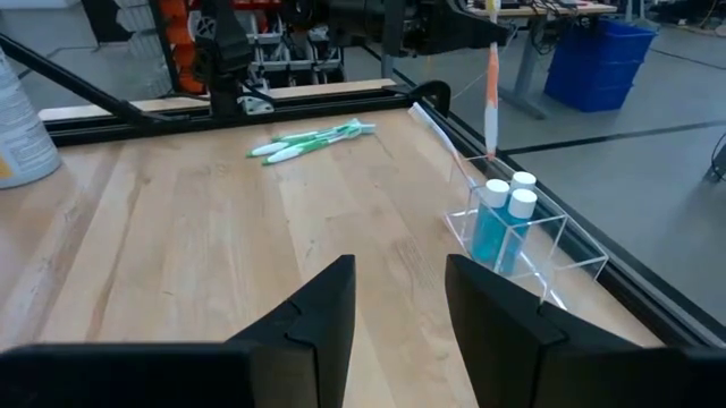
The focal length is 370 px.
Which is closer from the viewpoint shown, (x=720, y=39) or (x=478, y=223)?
(x=478, y=223)

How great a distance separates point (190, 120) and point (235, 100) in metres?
0.088

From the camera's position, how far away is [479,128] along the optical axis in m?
2.572

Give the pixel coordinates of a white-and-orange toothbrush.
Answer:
(491, 96)

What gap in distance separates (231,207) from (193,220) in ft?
0.162

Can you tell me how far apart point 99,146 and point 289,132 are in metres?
0.320

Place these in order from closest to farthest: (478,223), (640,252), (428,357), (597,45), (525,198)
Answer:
(428,357) → (525,198) → (478,223) → (640,252) → (597,45)

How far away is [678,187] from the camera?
2.004m

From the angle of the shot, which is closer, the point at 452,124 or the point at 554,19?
the point at 452,124

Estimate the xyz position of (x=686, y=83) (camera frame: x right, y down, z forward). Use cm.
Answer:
(307.1, -116.1, 341.7)

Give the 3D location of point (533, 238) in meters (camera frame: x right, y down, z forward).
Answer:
(0.205, 0.041, 0.438)

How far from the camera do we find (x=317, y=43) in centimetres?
218.4

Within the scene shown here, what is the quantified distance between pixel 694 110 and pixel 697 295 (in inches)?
90.89

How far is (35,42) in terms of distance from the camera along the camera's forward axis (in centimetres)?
369.6

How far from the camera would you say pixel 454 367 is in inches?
12.14

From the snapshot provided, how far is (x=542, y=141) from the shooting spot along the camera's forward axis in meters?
2.441

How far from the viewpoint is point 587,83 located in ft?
9.098

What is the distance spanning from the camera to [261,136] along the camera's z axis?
64.8cm
